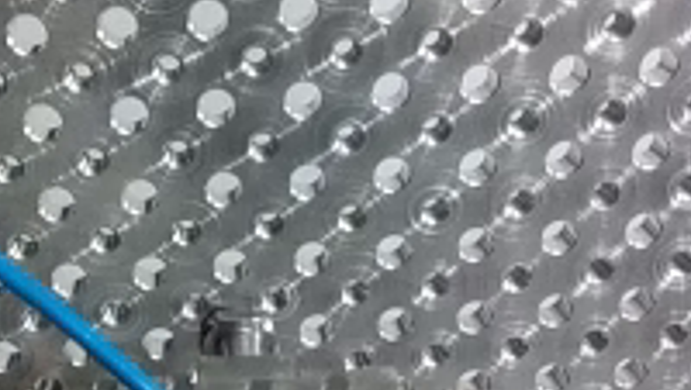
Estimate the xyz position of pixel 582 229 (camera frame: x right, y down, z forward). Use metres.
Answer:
(0.056, 0.009, 0.259)

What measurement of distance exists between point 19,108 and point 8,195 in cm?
2.1

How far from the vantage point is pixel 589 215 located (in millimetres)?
258

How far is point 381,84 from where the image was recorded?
240 millimetres

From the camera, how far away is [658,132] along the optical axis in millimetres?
252

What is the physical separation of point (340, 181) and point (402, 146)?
16 mm

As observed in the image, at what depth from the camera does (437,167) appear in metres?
0.25

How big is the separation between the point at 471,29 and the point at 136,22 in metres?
0.07

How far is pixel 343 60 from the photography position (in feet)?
0.78

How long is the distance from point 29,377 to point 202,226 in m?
0.06

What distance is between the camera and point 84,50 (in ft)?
0.75

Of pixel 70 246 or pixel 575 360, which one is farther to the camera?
pixel 575 360

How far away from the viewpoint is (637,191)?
257 mm

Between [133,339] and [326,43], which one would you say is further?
[133,339]

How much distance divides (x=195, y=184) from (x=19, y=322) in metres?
0.06

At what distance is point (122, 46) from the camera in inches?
9.01

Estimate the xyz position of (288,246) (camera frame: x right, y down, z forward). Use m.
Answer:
(-0.014, 0.012, 0.251)

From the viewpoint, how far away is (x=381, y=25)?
235 mm

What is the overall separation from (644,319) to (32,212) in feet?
0.50

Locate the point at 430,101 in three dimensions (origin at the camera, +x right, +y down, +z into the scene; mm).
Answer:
(19, -21, 242)

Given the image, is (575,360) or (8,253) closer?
(8,253)
